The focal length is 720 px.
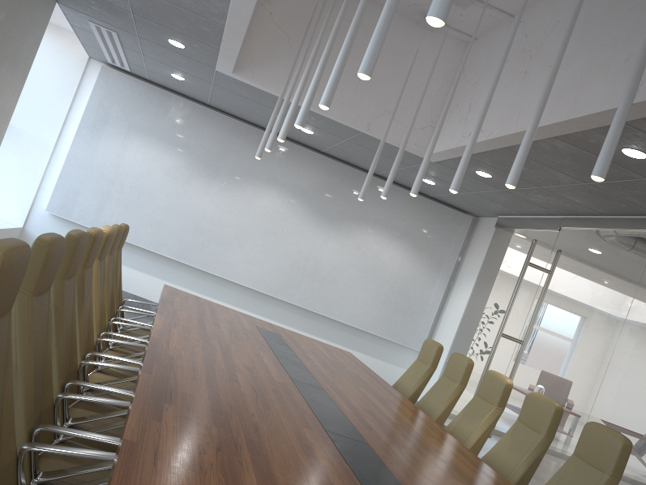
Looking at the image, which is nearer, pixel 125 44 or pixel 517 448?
pixel 517 448

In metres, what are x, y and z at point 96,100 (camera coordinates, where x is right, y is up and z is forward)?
(-3.55, 2.22, 11.18)

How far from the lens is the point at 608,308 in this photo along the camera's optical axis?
808 centimetres

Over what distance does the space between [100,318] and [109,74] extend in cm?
666

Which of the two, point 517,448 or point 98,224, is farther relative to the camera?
point 98,224

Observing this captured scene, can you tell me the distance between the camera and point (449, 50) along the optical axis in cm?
912

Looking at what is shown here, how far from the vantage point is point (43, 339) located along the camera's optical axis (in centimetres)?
323

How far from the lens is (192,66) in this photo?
914 cm

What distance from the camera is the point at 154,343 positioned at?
4360mm

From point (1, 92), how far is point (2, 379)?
5980 mm

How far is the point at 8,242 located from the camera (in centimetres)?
229

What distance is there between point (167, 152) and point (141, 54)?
213 centimetres

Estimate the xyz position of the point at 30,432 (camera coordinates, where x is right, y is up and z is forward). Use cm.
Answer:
(-120, -78, 291)

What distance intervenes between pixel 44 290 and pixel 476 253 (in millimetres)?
9747

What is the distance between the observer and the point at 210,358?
4.60 meters

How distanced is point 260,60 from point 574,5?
3.70 meters

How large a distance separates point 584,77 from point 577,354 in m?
3.70

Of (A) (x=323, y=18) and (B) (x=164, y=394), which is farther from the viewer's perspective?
(A) (x=323, y=18)

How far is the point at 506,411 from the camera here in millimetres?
9263

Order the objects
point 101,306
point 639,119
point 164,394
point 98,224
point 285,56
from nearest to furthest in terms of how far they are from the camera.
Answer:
1. point 164,394
2. point 639,119
3. point 101,306
4. point 285,56
5. point 98,224

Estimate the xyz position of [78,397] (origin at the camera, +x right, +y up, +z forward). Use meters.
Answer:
(-1.19, -0.75, 3.43)

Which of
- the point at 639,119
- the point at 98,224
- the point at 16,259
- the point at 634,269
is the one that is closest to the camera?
the point at 16,259

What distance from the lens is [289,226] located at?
38.9 ft
